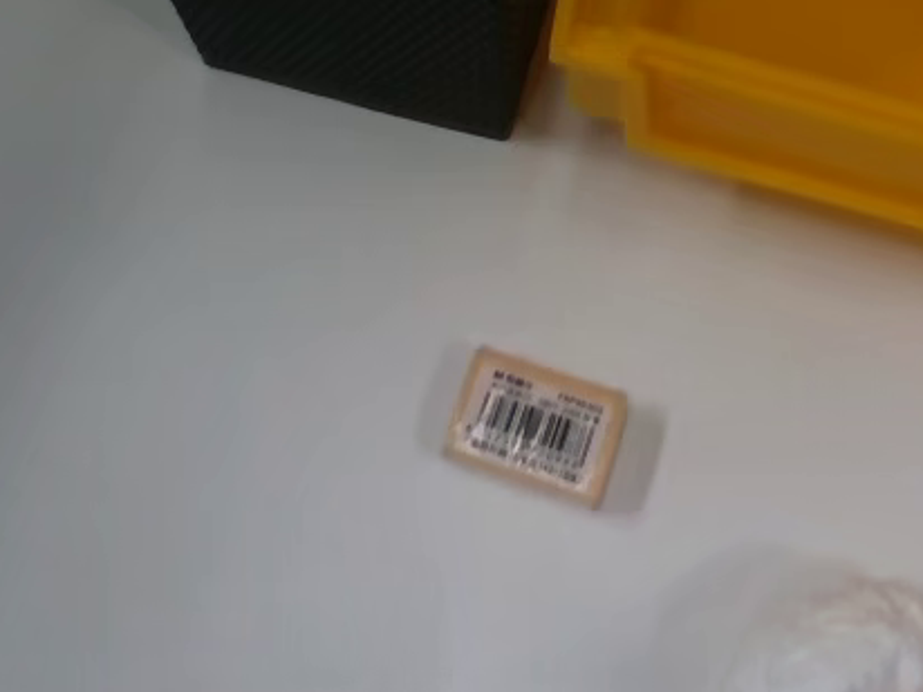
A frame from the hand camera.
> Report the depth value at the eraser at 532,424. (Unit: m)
Its depth is about 0.263 m.
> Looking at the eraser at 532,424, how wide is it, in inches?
I'd estimate 0.8 in.
